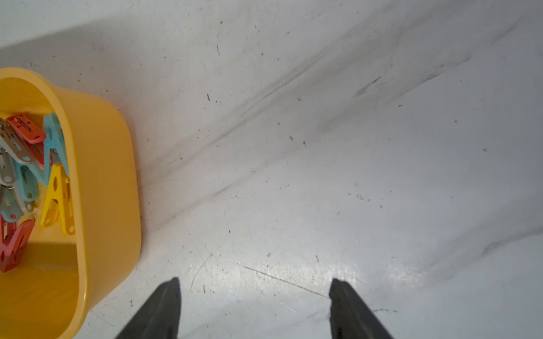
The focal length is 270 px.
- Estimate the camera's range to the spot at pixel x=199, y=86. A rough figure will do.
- It's roughly 19 centimeters from the lens.
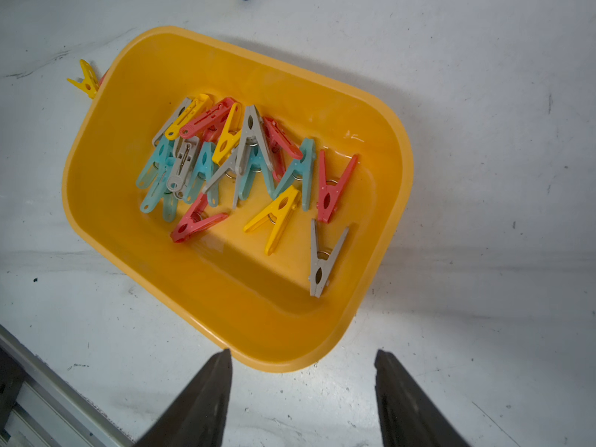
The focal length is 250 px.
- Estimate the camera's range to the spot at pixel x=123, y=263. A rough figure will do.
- It's roughly 18 centimeters from the lens.
